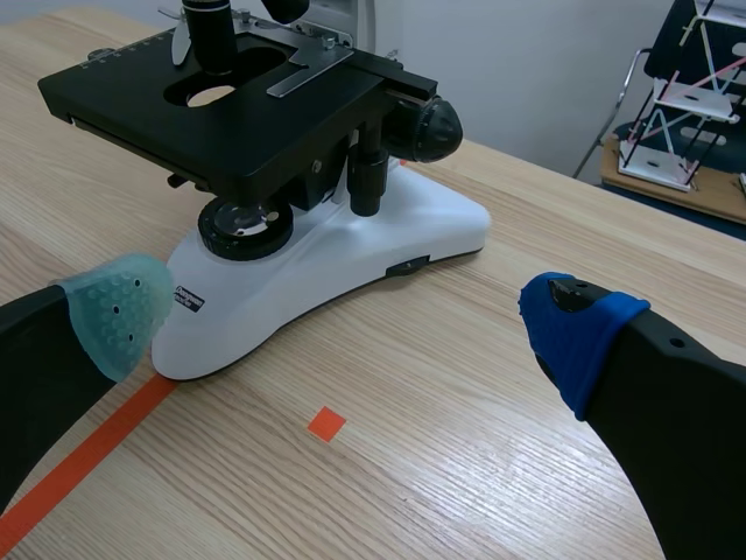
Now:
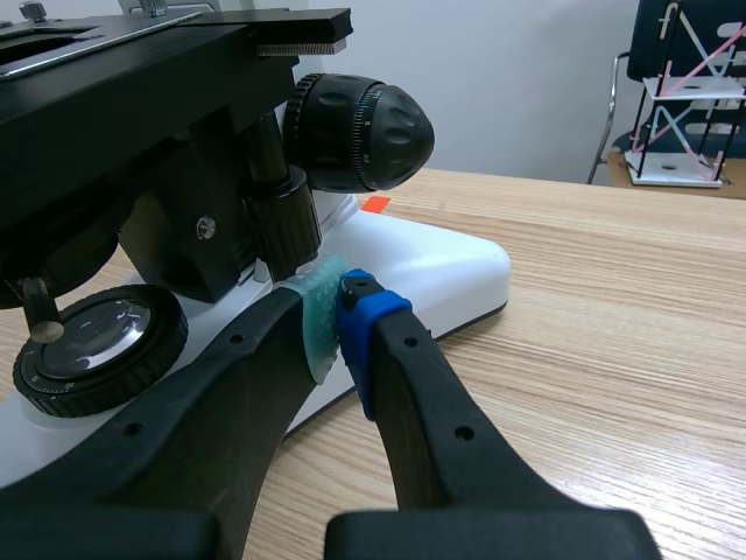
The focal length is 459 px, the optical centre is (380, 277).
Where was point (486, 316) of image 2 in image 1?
[467, 254]
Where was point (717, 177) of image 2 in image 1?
[688, 182]
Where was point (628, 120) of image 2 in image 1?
[633, 112]
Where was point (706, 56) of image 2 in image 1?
[713, 72]
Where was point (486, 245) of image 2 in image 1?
[478, 207]
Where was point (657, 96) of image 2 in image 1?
[659, 100]
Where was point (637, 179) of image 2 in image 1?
[622, 168]
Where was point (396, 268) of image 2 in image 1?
[416, 211]
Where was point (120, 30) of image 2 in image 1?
[314, 62]
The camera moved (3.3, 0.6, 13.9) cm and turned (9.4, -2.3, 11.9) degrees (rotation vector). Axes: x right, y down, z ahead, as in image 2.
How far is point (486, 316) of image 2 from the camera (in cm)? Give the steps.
Same point in image 1: (467, 254)
Lens distortion: small
With the camera's turn undone = (467, 254) rotated by (-9.4, 2.3, -11.9) degrees = (487, 309)
Disparity in y = 309 - 316 = -7 px, too small to triangulate
Depth by eye ≈ 28.1 cm
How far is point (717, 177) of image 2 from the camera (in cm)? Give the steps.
Same point in image 1: (688, 182)
Lens distortion: small
With the camera's turn undone = (688, 182) rotated by (-9.4, 2.3, -11.9) degrees = (686, 194)
Disparity in x = 686 - 717 = -31 px
Pixels from centre = 686 - 380 = 306 px
Depth = (focal length · move right - pixels from centre · move ahead) / disparity = (459 · 3.3 - 306 · 13.9) / (-31) = (1514.7 - 4253.4) / (-31) = -2738.7 / (-31) = 88.3 cm
